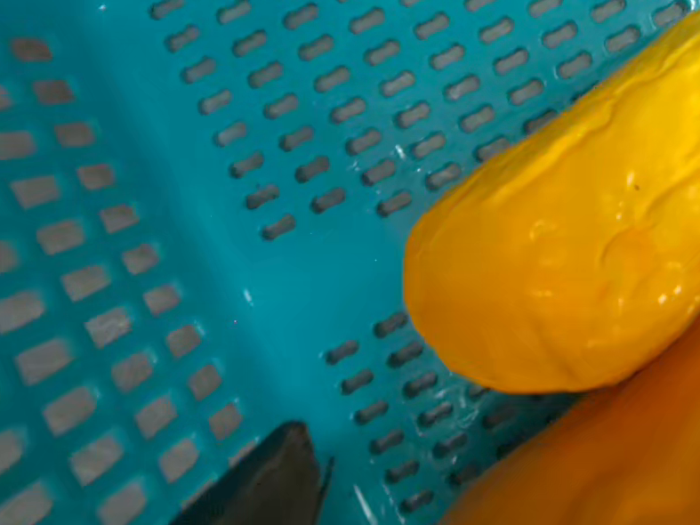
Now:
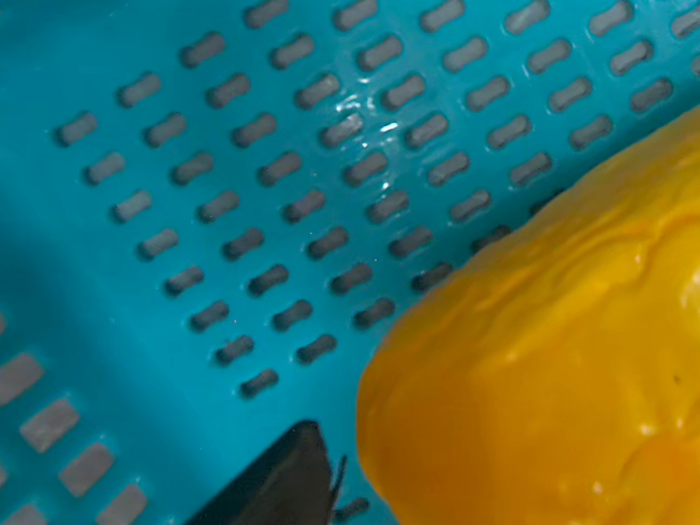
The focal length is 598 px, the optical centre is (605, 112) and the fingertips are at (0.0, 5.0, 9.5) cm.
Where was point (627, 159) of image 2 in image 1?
[599, 82]
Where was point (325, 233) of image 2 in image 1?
[360, 133]
